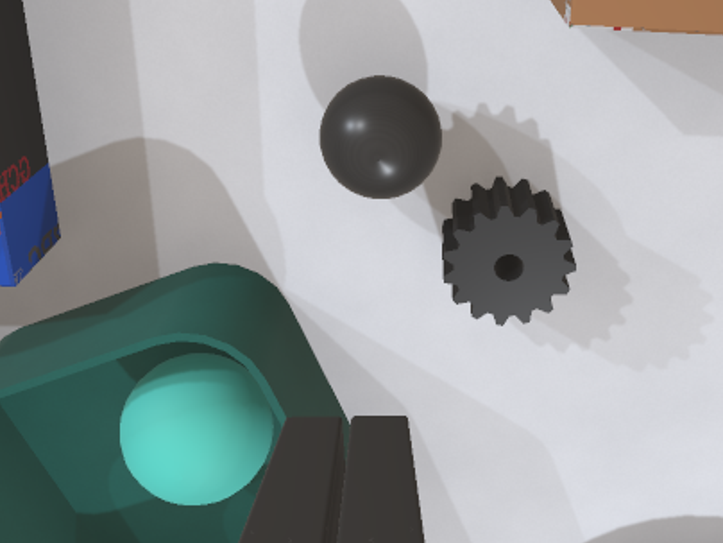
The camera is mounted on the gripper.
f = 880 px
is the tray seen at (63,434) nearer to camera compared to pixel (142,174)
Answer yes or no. no
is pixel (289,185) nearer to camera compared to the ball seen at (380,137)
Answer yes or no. no
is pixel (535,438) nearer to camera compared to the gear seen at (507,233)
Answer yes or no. no
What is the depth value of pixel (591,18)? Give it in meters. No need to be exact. That's 0.18 m.
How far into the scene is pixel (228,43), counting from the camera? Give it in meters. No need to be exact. Approximately 0.23 m.
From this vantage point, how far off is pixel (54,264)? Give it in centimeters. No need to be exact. Estimated at 26 cm.
